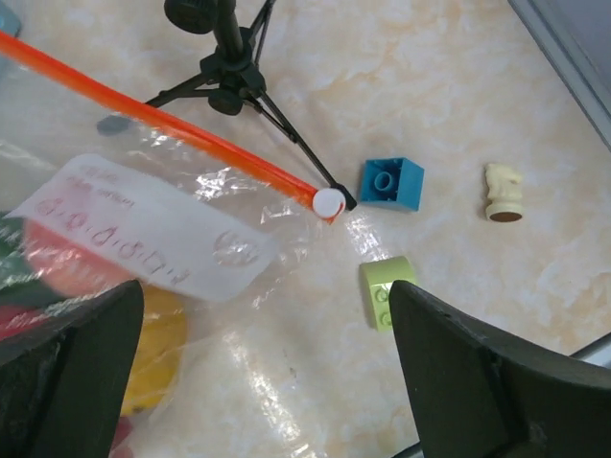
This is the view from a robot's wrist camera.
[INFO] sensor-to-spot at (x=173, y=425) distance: 294 mm
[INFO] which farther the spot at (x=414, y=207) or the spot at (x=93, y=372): The spot at (x=414, y=207)
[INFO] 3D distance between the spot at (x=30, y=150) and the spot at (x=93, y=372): 282 mm
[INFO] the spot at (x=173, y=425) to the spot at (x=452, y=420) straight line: 254 mm
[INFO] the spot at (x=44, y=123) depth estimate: 313 mm
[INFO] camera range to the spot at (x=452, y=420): 100 mm
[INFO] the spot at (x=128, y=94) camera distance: 317 mm
